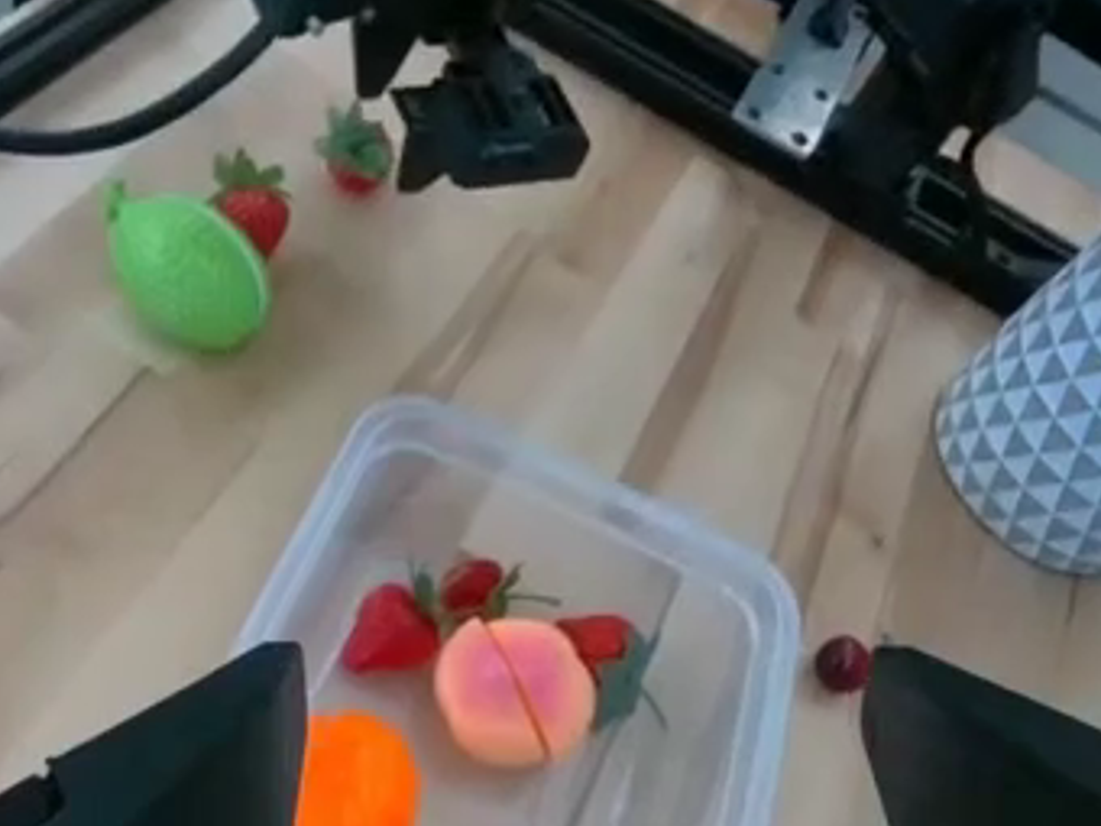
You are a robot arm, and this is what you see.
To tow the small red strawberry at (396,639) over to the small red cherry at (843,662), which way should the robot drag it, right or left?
right

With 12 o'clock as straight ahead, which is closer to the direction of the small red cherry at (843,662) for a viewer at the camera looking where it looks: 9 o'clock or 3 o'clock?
3 o'clock

